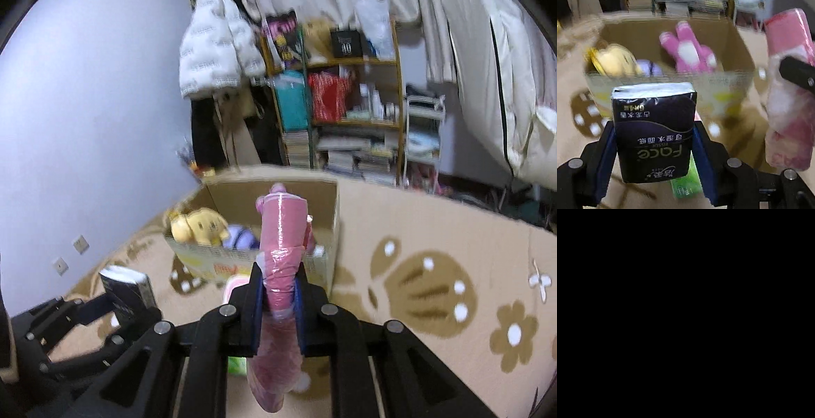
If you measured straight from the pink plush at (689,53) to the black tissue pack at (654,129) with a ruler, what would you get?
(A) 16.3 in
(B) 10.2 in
B
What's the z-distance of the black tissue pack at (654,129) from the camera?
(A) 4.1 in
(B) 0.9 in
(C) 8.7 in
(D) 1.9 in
A
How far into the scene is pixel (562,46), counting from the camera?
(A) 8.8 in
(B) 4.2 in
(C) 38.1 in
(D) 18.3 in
D
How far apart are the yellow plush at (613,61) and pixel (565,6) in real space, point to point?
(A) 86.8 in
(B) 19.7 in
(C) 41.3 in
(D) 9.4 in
C
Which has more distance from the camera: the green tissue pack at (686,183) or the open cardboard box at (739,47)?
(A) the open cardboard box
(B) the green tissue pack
A
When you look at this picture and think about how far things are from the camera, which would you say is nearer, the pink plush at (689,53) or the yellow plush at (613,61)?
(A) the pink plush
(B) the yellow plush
B
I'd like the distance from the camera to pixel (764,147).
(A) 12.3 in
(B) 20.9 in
A
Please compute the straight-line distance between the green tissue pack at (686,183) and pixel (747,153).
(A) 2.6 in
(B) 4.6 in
B
